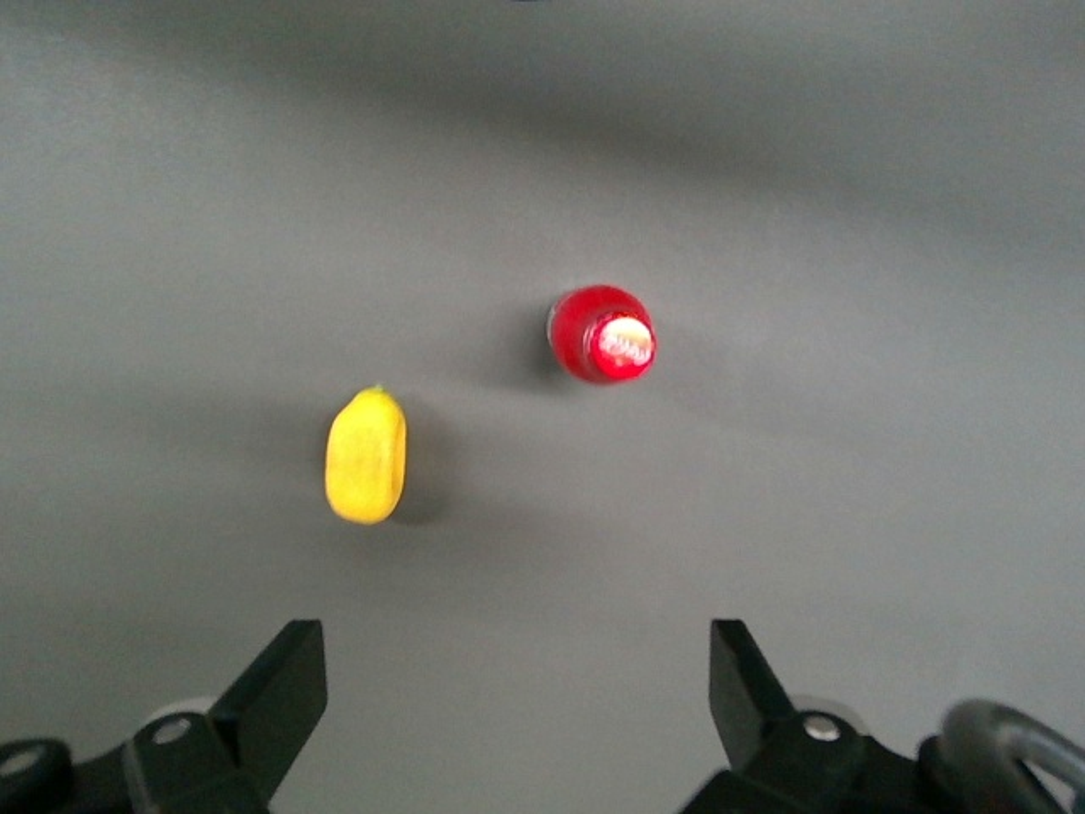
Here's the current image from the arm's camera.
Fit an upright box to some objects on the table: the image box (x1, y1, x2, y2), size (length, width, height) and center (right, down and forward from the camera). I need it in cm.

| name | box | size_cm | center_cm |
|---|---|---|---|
| yellow mango | [326, 387, 407, 524] | [8.2, 4.4, 4.9] | [-10.7, 2.8, 41.5] |

